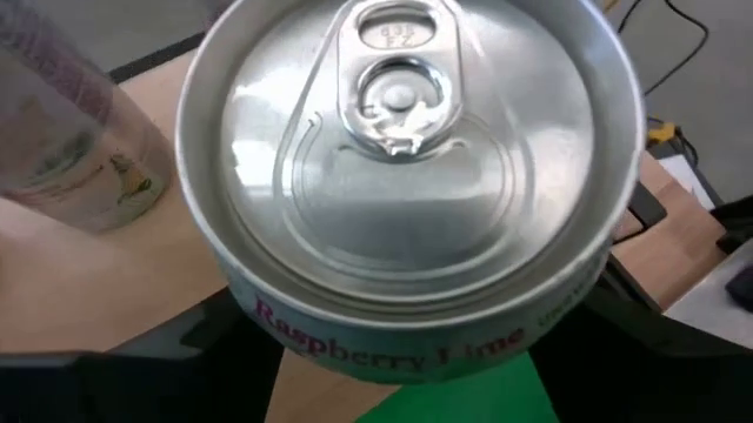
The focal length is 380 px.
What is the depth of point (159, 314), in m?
0.158
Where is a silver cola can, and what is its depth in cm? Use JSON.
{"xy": [412, 129], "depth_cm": 6.5}
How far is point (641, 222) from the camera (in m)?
0.143
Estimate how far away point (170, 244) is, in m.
0.167
